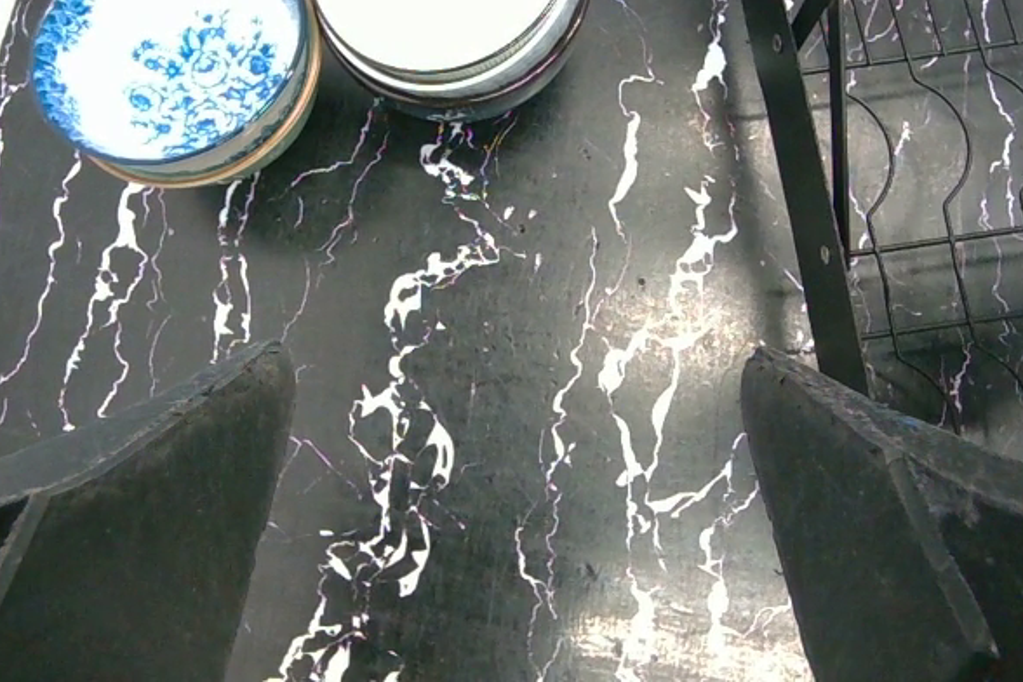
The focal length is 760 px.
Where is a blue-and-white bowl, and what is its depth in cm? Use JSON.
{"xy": [174, 39], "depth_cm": 35.2}
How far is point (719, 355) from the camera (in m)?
0.353
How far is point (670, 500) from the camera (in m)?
0.341
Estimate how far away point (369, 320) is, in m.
0.366
